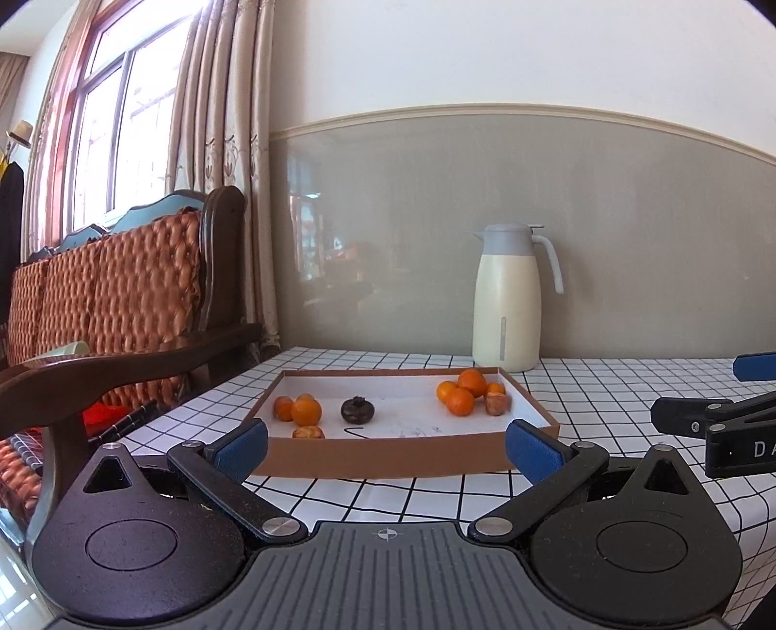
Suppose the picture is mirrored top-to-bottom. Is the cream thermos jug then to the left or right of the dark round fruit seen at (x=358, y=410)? Right
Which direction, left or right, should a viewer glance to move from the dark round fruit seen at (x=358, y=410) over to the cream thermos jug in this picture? Right
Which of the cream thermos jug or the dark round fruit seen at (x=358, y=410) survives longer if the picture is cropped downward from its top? The dark round fruit
